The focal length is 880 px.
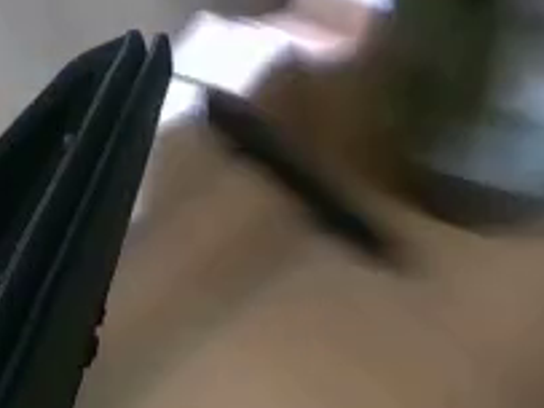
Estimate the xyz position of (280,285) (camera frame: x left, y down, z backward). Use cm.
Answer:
(-1.1, 9.0, -103.5)

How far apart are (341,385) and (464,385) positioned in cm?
13.0

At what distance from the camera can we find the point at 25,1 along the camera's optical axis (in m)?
0.91

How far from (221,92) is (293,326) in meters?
0.35

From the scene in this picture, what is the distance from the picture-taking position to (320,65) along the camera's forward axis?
4.024 ft

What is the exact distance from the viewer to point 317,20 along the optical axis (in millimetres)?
1228

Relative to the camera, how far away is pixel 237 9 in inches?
45.64

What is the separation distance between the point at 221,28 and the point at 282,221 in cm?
27.5

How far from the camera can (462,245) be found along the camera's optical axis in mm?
1034

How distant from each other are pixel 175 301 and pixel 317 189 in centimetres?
20.7

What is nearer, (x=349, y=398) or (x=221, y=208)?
(x=349, y=398)

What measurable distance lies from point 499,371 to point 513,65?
1.367 feet

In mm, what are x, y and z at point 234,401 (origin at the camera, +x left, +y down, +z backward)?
(36, 201, -966)

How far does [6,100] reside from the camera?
0.98 meters

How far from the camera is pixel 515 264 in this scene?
39.70 inches

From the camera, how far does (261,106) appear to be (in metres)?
1.19

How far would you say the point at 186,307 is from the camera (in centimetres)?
103.4

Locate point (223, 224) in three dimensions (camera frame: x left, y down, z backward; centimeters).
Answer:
(5.6, 2.1, -109.3)

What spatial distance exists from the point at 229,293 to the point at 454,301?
0.26 metres
